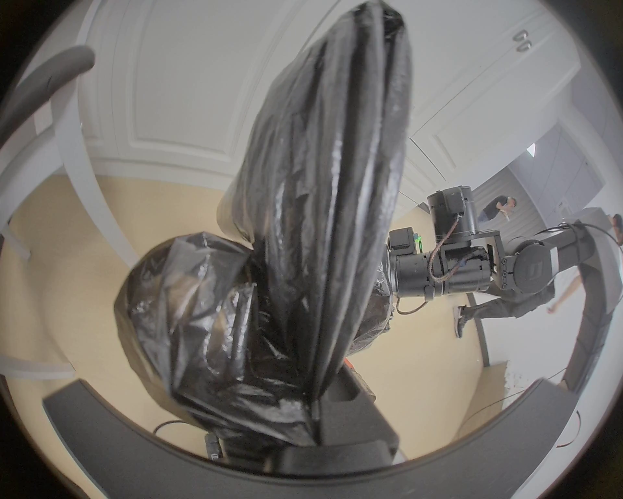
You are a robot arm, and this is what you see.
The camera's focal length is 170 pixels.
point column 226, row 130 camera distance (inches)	13.3
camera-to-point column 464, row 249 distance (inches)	5.7
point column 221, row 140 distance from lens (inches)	14.2
